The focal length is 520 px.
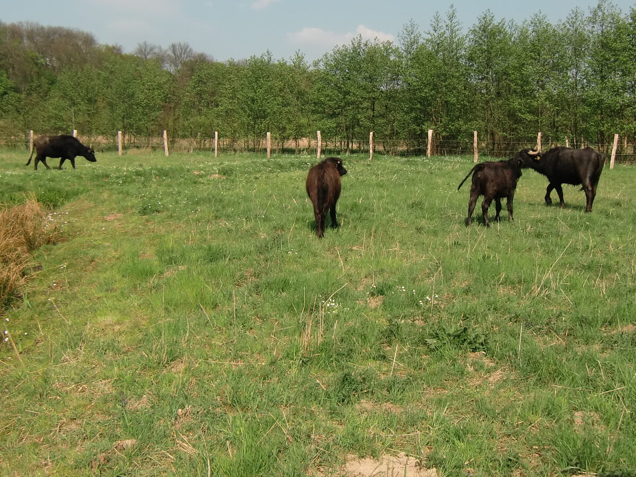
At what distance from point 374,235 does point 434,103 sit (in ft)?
113

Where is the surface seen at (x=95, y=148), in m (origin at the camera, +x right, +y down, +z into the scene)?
(-19.99, -8.23, 46.97)

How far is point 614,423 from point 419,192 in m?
11.0

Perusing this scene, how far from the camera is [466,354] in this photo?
548 centimetres

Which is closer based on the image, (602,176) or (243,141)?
(602,176)

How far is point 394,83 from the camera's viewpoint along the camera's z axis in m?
44.5

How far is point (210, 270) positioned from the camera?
8.38 metres

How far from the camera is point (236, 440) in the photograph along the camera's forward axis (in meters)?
4.26

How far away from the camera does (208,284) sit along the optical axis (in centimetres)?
776

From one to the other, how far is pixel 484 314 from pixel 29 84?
8099 cm

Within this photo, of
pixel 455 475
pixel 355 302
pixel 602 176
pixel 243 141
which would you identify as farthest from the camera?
pixel 243 141

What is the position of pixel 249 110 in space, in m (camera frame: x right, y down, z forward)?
(-6.09, -11.49, 45.53)

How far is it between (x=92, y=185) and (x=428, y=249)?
12.7 metres

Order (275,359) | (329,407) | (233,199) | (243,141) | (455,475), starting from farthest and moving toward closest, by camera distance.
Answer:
1. (243,141)
2. (233,199)
3. (275,359)
4. (329,407)
5. (455,475)

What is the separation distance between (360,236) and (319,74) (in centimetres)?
3960

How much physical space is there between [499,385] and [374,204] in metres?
8.05

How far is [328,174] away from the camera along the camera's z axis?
1001 cm

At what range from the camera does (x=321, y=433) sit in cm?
439

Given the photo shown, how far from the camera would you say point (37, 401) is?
5.45 meters

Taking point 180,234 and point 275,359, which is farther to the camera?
point 180,234

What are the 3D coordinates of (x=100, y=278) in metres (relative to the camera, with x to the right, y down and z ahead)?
(-3.63, 0.63, 8.99)

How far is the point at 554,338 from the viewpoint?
18.5 feet

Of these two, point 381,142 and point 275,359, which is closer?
point 275,359
